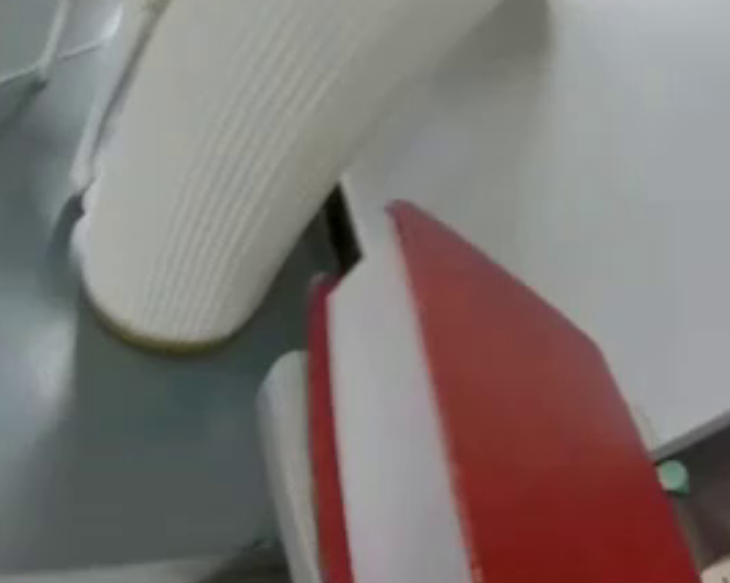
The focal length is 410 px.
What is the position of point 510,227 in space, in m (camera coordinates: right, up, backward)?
(0.213, 0.102, -0.603)

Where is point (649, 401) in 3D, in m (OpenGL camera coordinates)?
(0.318, -0.111, -0.380)

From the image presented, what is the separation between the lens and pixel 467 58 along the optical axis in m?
0.801

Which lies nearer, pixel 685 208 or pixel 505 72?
pixel 685 208

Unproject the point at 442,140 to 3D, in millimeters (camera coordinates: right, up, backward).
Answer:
(137, 287, -776)

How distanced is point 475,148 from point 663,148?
316 mm

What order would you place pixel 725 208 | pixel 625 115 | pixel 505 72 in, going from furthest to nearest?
pixel 505 72, pixel 625 115, pixel 725 208

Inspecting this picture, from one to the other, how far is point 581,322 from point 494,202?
0.827 feet

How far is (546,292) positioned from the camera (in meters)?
0.524

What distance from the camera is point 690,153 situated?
0.428 meters

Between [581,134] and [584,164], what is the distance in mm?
55

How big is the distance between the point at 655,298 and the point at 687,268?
0.053m

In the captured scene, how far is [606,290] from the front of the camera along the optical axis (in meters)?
0.464

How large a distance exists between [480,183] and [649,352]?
39.0 cm

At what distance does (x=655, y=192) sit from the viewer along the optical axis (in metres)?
0.451

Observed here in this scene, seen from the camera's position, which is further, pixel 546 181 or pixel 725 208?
pixel 546 181

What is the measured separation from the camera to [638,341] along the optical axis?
41.1 cm

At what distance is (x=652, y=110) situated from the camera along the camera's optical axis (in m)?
0.483

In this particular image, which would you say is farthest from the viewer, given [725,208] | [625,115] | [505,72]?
[505,72]

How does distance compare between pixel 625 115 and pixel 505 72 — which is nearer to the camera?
pixel 625 115

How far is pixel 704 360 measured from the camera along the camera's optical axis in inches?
13.69

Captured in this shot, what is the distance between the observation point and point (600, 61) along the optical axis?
568 mm

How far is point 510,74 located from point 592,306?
0.465m
